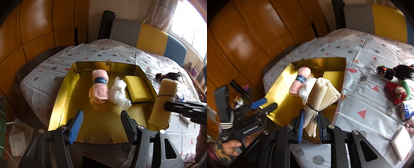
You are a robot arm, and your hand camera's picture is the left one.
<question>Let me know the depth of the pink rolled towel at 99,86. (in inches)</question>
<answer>8.7 in</answer>
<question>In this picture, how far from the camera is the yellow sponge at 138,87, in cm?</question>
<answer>23.6 cm</answer>
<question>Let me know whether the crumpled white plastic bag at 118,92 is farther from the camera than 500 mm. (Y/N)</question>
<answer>N</answer>
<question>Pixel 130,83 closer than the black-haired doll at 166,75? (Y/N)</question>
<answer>Y</answer>
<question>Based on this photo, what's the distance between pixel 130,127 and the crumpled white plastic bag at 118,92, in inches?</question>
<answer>5.5 in</answer>
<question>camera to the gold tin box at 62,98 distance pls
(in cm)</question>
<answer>20.2 cm</answer>
